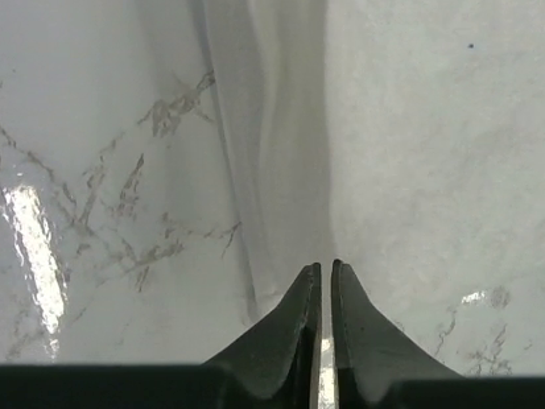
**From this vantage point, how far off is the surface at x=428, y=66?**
Depth: 23.0 centimetres.

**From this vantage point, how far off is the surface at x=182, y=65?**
Depth: 21.1 centimetres.

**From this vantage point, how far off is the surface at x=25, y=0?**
Depth: 19.5 centimetres.

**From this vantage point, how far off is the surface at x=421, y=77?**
Depth: 23.0 centimetres.

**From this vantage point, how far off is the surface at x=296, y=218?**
Depth: 22.5 centimetres.

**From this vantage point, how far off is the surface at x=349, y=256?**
Depth: 23.3 centimetres.

